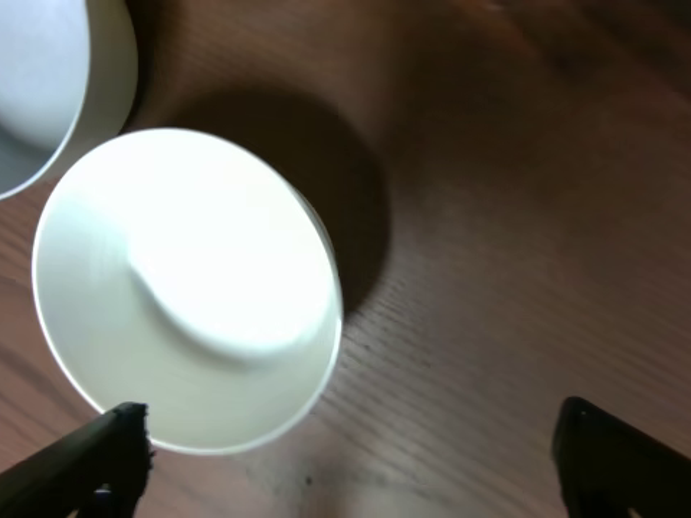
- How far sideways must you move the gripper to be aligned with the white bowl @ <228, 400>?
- The side-to-side move that centers the gripper on the white bowl @ <228, 400> is 0.047 m left.
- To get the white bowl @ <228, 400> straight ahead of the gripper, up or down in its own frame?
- To aim directly at the white bowl @ <228, 400>, the end effector must shift, in its own frame, down.
